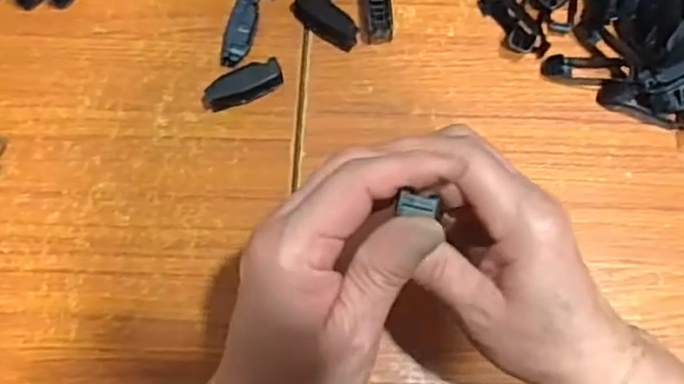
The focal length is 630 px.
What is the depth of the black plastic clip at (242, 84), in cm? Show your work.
Edges: (202, 100), (282, 71)
True size ≈ 5.4 cm
Apparent size = √((282 - 202)² + (100 - 71)²) = 85 px
Depth = focal length · true size / apparent size = 630 · 5.4 / 85 = 40.0 cm
